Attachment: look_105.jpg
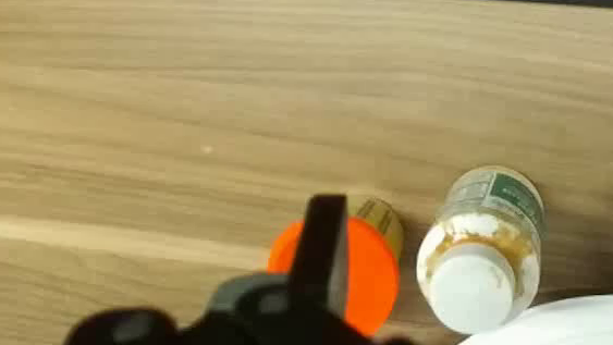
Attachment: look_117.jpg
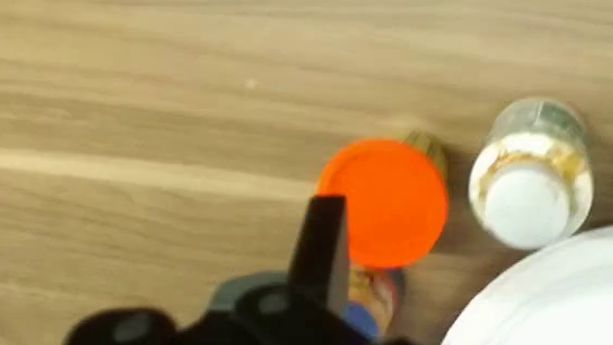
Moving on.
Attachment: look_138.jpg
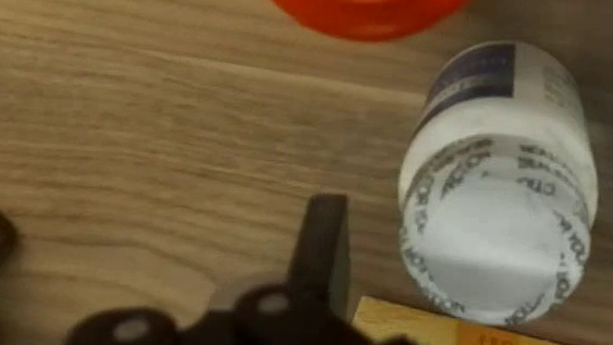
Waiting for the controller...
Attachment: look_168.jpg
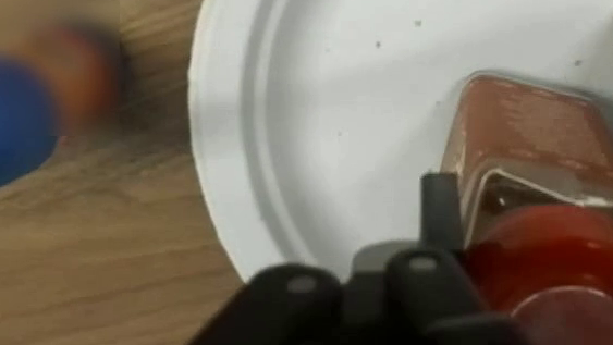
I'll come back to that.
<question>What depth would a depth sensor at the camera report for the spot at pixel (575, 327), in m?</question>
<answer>0.143 m.</answer>
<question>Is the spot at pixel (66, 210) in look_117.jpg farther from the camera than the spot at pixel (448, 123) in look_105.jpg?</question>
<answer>Yes.</answer>
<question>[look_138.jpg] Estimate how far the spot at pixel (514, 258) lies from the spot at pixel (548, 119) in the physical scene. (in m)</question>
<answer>0.033 m.</answer>
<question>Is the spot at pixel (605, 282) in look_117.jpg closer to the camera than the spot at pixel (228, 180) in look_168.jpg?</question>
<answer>No.</answer>
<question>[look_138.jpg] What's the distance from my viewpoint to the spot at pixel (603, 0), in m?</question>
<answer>0.214 m.</answer>
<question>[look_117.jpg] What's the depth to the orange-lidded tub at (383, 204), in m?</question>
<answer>0.308 m.</answer>
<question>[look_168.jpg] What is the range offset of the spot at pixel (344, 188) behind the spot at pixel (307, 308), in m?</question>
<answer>0.152 m.</answer>
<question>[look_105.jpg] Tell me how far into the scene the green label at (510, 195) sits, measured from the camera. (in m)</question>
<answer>0.294 m.</answer>
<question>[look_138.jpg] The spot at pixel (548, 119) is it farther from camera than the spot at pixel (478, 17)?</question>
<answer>No.</answer>
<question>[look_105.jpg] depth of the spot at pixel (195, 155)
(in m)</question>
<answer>0.373 m.</answer>
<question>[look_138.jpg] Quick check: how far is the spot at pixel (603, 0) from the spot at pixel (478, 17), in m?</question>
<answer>0.036 m.</answer>
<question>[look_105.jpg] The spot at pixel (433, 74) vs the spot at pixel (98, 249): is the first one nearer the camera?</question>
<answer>Yes.</answer>
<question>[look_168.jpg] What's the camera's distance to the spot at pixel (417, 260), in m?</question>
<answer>0.125 m.</answer>
